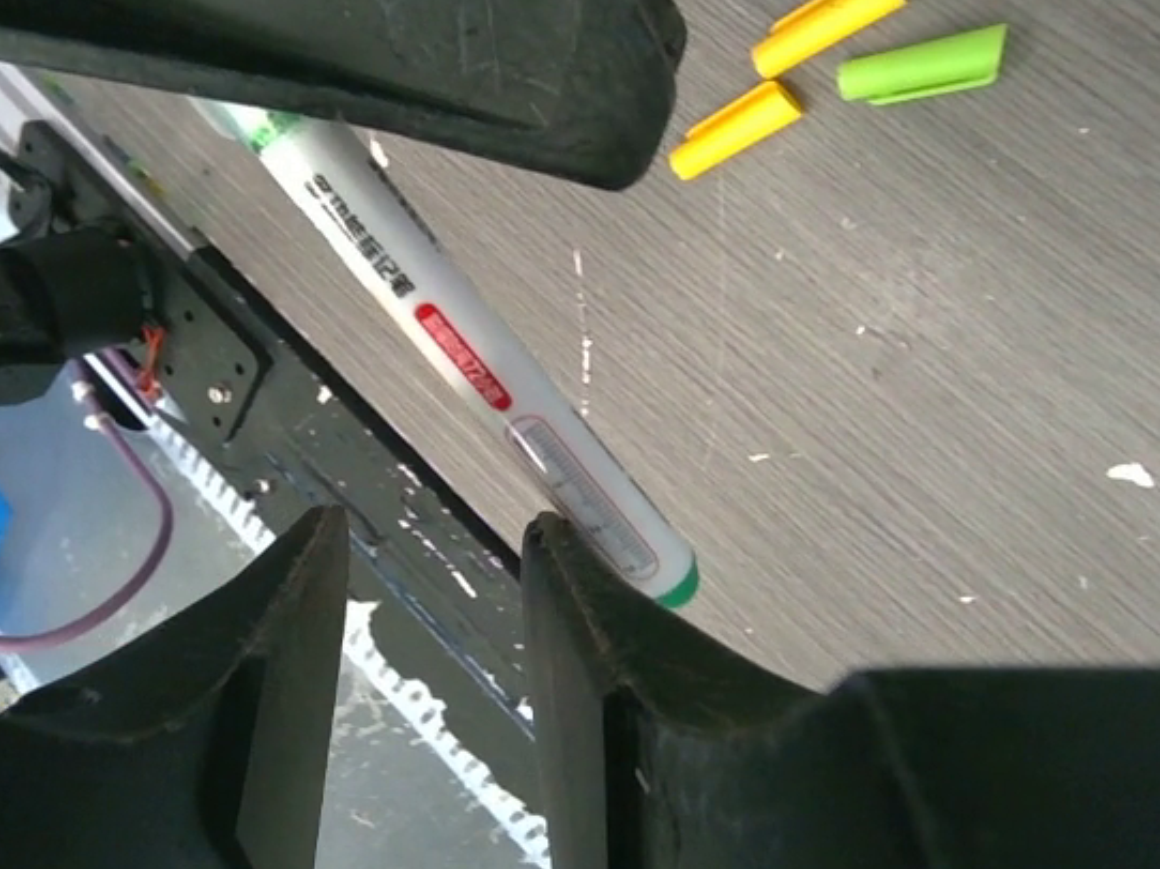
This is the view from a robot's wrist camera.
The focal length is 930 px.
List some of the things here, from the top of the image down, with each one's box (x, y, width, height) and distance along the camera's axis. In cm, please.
1. green marker cap: [839, 24, 169, 81], 24.1 cm
2. white marker: [208, 105, 490, 503], 11.1 cm

